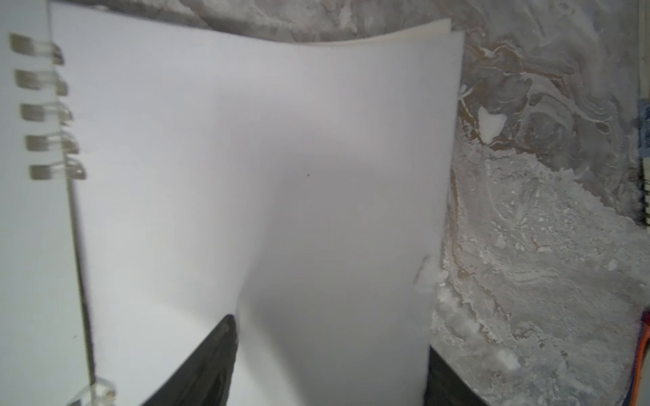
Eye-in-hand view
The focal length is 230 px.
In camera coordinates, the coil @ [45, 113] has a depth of 8.3 cm.
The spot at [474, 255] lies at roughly 15.5 cm from the camera.
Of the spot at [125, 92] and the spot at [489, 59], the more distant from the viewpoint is the spot at [489, 59].
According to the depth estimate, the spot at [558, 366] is 20.6 cm from the camera.
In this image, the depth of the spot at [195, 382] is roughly 6.0 cm.
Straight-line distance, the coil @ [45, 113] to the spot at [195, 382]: 10.3 cm.
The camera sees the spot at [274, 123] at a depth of 9.7 cm.
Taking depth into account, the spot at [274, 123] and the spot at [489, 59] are 13.0 cm apart.
